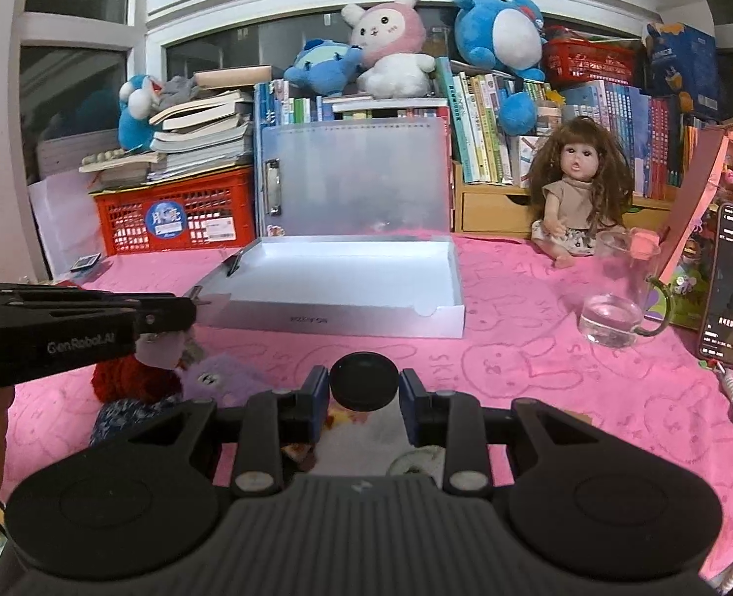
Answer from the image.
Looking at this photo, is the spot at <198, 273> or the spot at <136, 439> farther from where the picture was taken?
The spot at <198, 273>

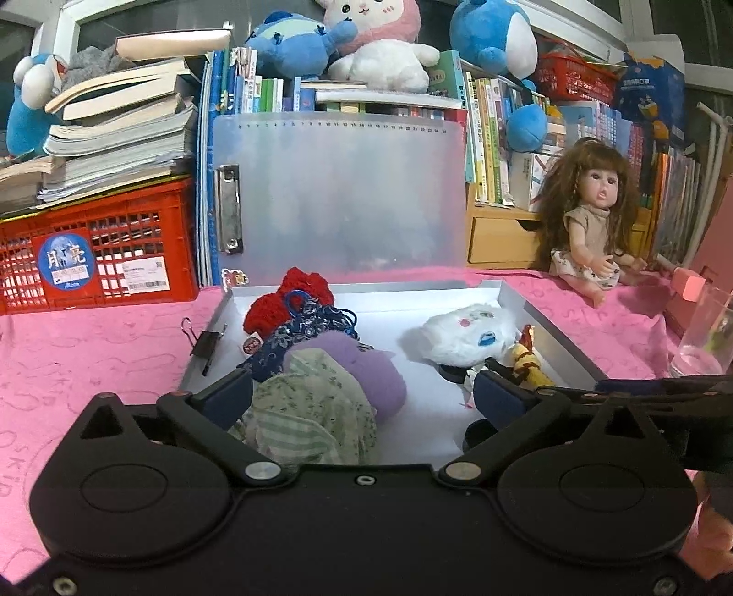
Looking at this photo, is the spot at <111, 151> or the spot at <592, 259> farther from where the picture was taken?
The spot at <592, 259>

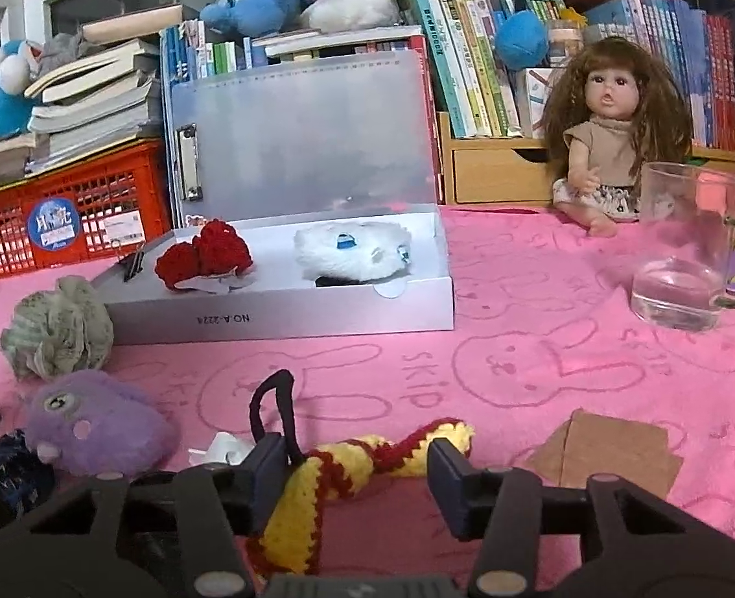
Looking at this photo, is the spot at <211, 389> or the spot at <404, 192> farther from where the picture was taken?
The spot at <404, 192>

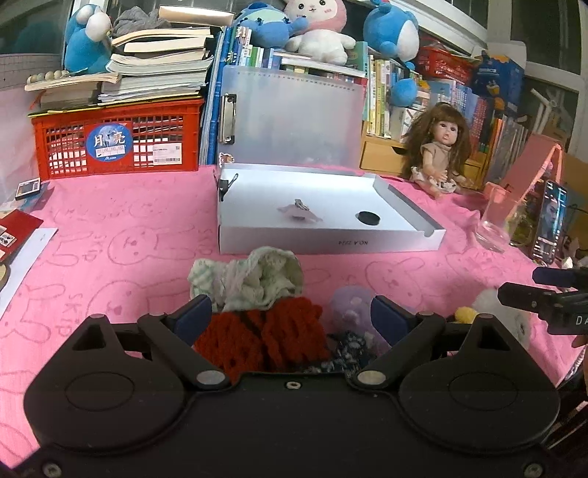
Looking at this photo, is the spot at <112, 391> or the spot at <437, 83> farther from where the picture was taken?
The spot at <437, 83>

